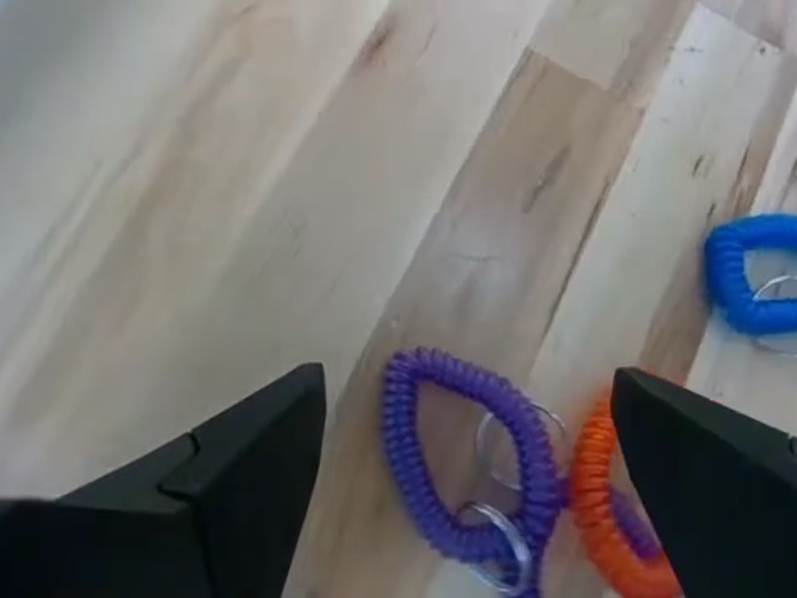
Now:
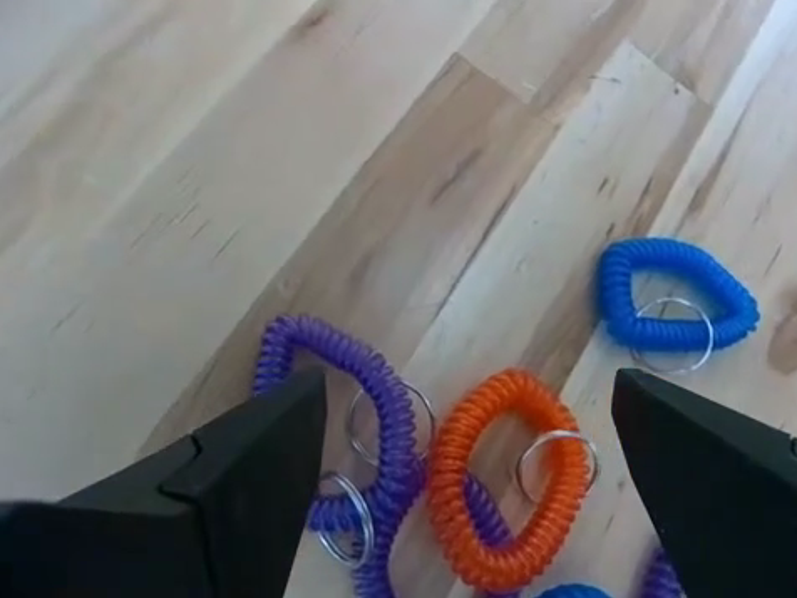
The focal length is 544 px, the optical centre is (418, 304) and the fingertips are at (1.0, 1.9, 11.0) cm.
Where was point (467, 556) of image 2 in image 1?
[627, 573]
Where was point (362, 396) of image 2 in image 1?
[492, 423]
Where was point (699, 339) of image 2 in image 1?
out of view
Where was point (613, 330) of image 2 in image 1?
[732, 318]
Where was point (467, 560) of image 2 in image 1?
[628, 577]
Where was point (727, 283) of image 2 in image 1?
out of view
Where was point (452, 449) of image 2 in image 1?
[592, 466]
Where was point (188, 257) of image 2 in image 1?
[298, 302]
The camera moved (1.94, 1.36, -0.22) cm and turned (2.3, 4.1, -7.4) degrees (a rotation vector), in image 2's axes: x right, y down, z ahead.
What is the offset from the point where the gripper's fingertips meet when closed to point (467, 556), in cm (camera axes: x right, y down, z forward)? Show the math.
In image 1: (627, 573)
Lens distortion: small
Corrected for the turn = (627, 573) rotated by (-2.3, -4.1, 7.4) degrees = (550, 617)
Disparity in x = 550 - 467 = 83 px
Pixels from centre = 550 - 418 = 132 px
Depth = (focal length * move right - pixels from centre * move ahead) / disparity = (544 * 1.94 - 132 * (-0.22)) / 83 = (1055.36 - (-29.04)) / 83 = 1084.4 / 83 = 13.1 cm
Right of the camera = (x - centre x) * depth / focal length = (467 - 418) * 13.1 / 544 = 1.2 cm
Down from the camera = (y - centre y) * depth / focal length = (556 - 304) * 13.1 / 544 = 6.1 cm
From the fingertips = (right, down, depth) - fingertips = (1.2, 6.1, 13.1) - (1.0, 1.9, 11.0) = (0.2, 4.2, 2.1) cm
Would closing now pinch that exact spot? no
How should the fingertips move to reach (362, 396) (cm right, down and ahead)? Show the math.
In image 1: (492, 423)
Lens distortion: small
Corrected for the turn = (492, 423) rotated by (-2.3, -4.1, 7.4) degrees = (436, 451)
Disparity in x = 436 - 362 = 74 px
Pixels from centre = 436 - 418 = 18 px
Depth = (focal length * move right - pixels from centre * move ahead) / disparity = (544 * 1.94 - 18 * (-0.22)) / 74 = (1055.36 - (-3.96)) / 74 = 1059.32 / 74 = 14.3 cm
Right of the camera = (x - centre x) * depth / focal length = (362 - 418) * 14.3 / 544 = -1.5 cm
Down from the camera = (y - centre y) * depth / focal length = (396 - 304) * 14.3 / 544 = 2.4 cm
From the fingertips = (right, down, depth) - fingertips = (-1.5, 2.4, 14.3) - (1.0, 1.9, 11.0) = (-2.5, 0.5, 3.3) cm
Would closing now pinch that exact spot? no
